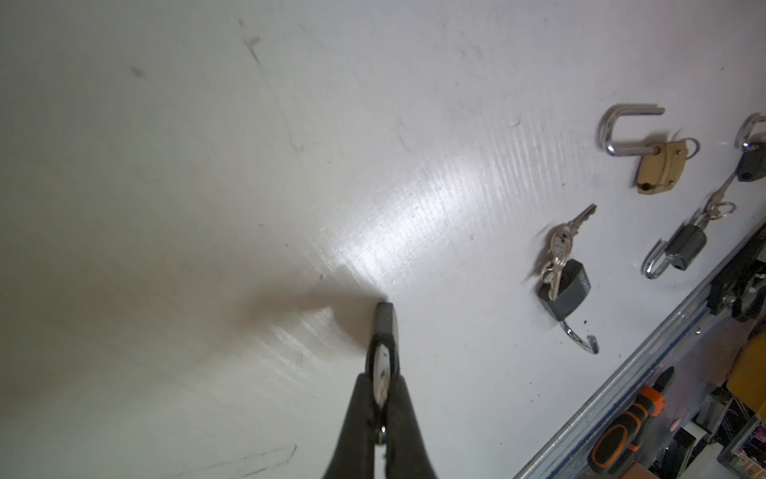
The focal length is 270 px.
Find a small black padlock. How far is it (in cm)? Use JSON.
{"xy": [575, 285], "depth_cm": 16.7}
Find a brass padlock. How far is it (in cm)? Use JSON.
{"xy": [660, 168], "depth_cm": 16.5}
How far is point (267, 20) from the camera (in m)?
0.073
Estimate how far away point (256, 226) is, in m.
0.090
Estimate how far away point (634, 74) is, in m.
0.141
